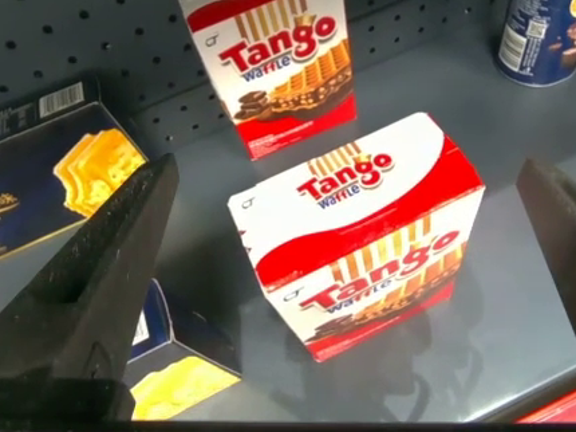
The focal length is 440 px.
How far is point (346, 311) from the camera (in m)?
0.219
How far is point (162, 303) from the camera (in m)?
0.206
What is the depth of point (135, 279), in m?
0.094
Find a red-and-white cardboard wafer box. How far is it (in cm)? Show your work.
Pixel: (354, 224)
Edges: (261, 286), (479, 181)
Span in the image = √((479 − 261)² + (286 − 181)²) = 242 px
True span ≈ 9.6 cm
Depth = focal length × true span / span in the image = 440 × 9.6 / 242 = 17.5 cm
